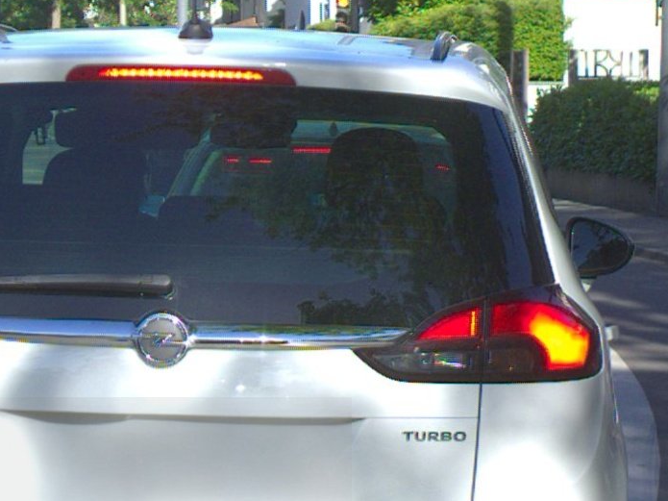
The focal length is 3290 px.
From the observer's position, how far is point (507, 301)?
20.7 ft

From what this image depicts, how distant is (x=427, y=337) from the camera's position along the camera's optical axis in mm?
6379

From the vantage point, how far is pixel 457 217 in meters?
6.35

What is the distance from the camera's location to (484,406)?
6266mm

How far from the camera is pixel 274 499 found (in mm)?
6260

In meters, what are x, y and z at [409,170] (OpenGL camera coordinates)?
(0.15, 0.15, -6.33)

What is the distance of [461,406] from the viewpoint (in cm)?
623

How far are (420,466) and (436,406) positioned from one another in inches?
4.7

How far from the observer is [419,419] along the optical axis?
622 centimetres

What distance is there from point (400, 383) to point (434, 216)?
32cm

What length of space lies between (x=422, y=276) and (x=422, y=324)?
0.11 m

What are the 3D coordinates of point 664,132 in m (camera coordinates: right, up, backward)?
(3.67, 1.31, -36.90)

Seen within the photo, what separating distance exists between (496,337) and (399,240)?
26 centimetres

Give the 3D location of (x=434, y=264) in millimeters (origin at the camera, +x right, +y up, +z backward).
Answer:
(192, -26, -6308)

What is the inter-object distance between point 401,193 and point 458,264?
0.17 metres

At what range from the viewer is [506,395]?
6291 mm

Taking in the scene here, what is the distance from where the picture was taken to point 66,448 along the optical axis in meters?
6.37
